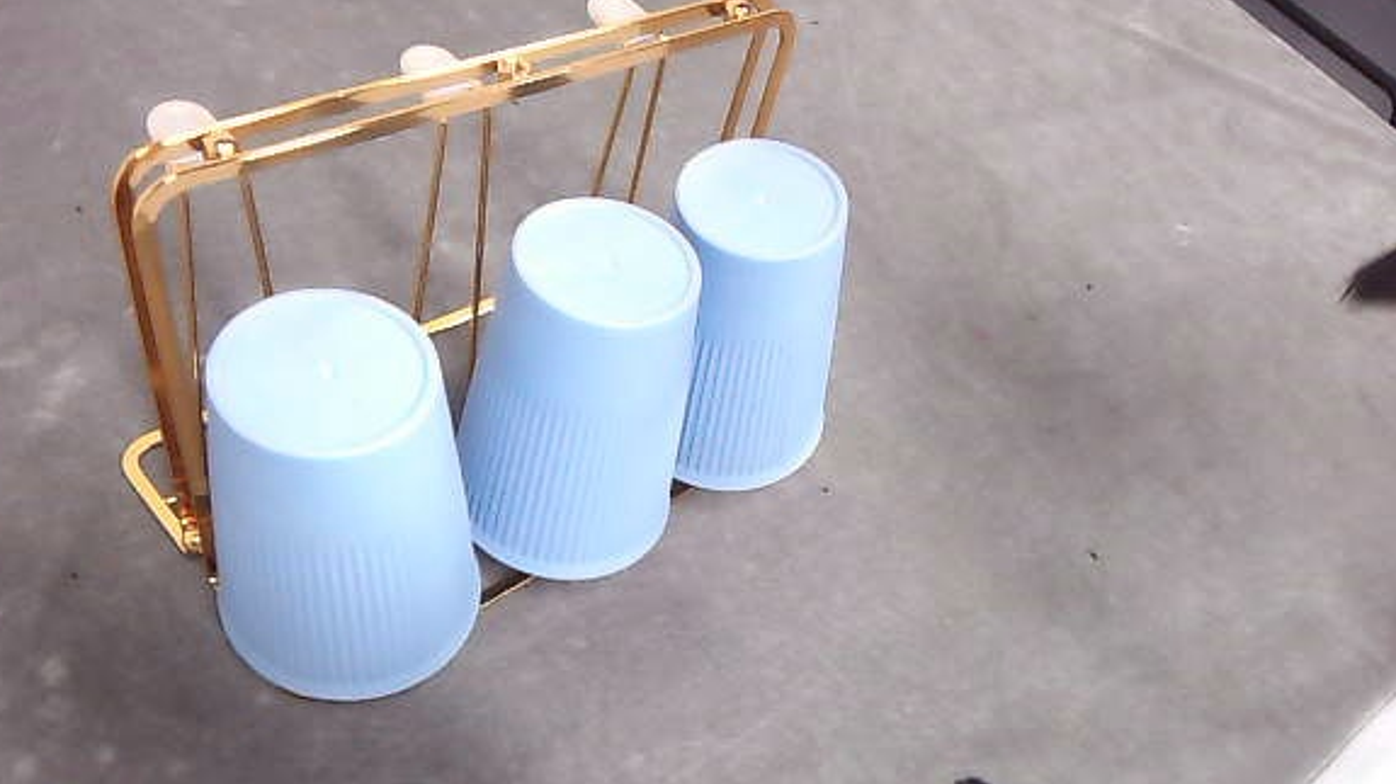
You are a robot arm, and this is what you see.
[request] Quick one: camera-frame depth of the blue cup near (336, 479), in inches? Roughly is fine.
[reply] 11in
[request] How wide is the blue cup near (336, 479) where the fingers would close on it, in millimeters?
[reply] 68mm
